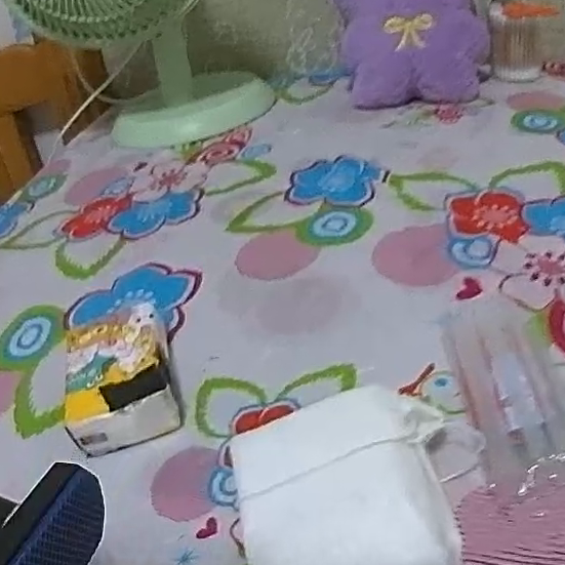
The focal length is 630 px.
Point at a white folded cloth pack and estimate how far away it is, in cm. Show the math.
Location: (338, 511)
Endpoints: (240, 535), (445, 491)
Span in the image = √((445 - 240)² + (535 - 491)²) = 210 px
True span ≈ 7.2 cm
Depth = focal length · true span / span in the image = 630 · 7.2 / 210 = 21.6 cm
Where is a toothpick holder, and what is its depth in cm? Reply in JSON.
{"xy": [515, 40], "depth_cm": 58.2}
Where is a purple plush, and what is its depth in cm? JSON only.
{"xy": [411, 9], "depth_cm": 53.8}
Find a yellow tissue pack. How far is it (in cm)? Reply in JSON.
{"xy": [117, 387], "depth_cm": 26.8}
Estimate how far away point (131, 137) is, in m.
0.585
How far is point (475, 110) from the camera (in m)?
0.551
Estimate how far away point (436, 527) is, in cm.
19.6
